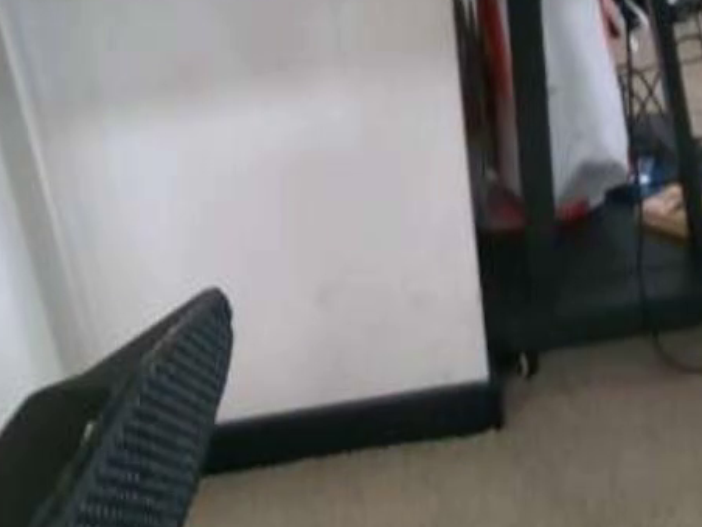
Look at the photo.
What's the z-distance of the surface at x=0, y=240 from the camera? About 871 millimetres.
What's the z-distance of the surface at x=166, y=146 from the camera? About 839 millimetres.
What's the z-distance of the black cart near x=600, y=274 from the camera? About 970 millimetres.
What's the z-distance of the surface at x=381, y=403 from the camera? About 901 millimetres.
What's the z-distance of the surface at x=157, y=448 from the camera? About 101 millimetres.
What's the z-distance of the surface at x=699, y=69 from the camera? About 1948 millimetres.
